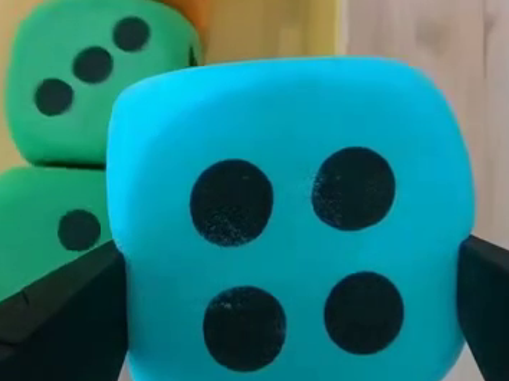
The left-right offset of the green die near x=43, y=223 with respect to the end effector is 0.093 meters left.
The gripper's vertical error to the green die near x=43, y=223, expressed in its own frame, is 0.028 meters down.
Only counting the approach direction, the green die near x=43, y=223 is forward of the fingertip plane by 0.067 meters.
